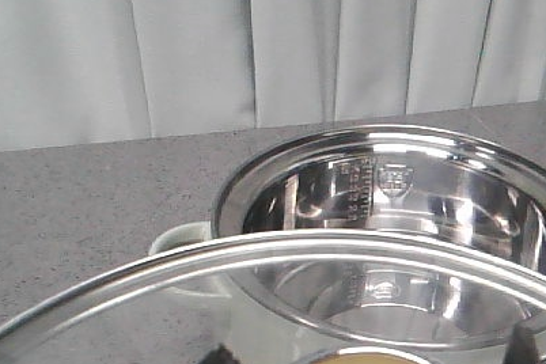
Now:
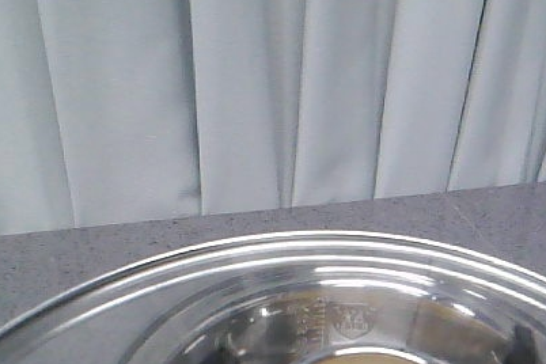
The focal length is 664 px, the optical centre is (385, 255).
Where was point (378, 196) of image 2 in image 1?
[410, 111]
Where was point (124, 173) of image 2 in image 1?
[192, 88]
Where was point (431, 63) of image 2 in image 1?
out of view
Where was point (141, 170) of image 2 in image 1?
[206, 86]
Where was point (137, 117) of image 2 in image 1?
[203, 37]
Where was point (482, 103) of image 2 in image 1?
[504, 23]
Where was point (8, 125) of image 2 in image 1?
[97, 45]
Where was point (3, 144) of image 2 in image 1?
[93, 62]
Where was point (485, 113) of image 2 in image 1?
[506, 32]
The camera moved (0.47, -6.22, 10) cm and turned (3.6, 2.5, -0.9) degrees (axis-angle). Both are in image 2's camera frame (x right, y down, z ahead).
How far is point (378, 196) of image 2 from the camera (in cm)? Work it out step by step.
Match in image 1: (410, 111)
Lens distortion: small
Corrected for the turn = (410, 111) rotated by (-3.6, -2.5, 0.9) degrees = (383, 154)
Disparity in y = 154 − 196 = -42 px
Pixels from centre = 154 − 255 = -101 px
Depth = (focal length × move down − pixels from centre × move ahead) / disparity = (664 × (-6.22) − (-101) × 10) / (-42) = (-4130.08 − (-1010)) / (-42) = -3120.08 / (-42) = 74.3 cm
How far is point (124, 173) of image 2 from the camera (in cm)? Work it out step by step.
Match in image 1: (192, 88)
Lens distortion: small
Corrected for the turn = (192, 88) rotated by (-3.6, -2.5, 0.9) degrees = (165, 127)
Disparity in y = 127 − 173 = -46 px
Pixels from centre = 127 − 255 = -128 px
Depth = (focal length × move down − pixels from centre × move ahead) / disparity = (664 × (-6.22) − (-128) × 10) / (-46) = (-4130.08 − (-1280)) / (-46) = -2850.08 / (-46) = 62.0 cm
